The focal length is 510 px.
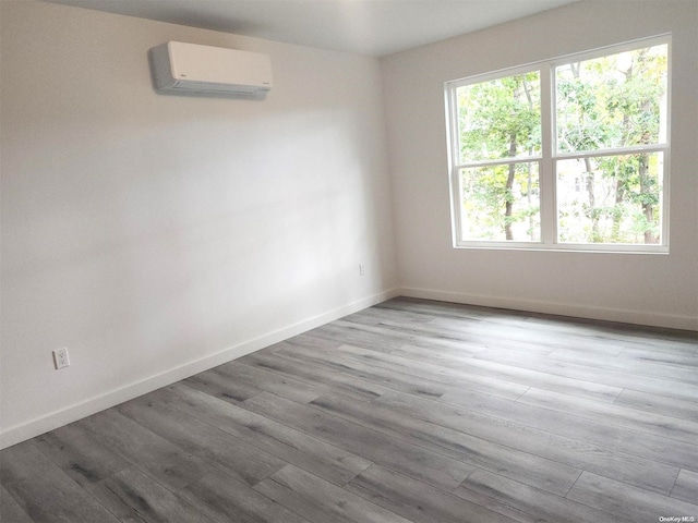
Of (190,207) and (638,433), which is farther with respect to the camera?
(190,207)

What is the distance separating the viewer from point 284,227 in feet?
13.6

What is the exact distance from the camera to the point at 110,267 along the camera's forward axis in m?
3.13

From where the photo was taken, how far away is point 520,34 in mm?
4055

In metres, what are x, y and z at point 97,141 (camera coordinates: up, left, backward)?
(0.72, 1.50, -3.05)

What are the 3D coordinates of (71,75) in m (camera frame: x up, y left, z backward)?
(1.07, 1.59, -2.93)

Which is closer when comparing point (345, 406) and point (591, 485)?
point (591, 485)

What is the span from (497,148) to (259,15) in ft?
7.45

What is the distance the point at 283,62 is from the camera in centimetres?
407

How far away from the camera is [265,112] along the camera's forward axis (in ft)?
13.0

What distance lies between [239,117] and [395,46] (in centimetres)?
167

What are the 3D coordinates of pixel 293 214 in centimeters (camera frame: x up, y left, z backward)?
(39, 46, -423)

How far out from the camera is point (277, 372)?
11.5ft

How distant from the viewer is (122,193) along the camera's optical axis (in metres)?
3.17

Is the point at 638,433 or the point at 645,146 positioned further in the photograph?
the point at 645,146

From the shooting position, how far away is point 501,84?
14.2 ft

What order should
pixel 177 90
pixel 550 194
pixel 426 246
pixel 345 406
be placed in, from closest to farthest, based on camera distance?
pixel 345 406
pixel 177 90
pixel 550 194
pixel 426 246

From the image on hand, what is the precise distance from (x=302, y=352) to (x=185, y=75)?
2076 mm

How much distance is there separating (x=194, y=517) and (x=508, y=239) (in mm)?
3463

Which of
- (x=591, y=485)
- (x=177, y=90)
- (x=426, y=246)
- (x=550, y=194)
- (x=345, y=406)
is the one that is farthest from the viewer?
(x=426, y=246)

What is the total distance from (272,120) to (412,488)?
9.64 feet

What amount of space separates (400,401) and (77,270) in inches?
79.5

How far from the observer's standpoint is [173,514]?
2049 mm
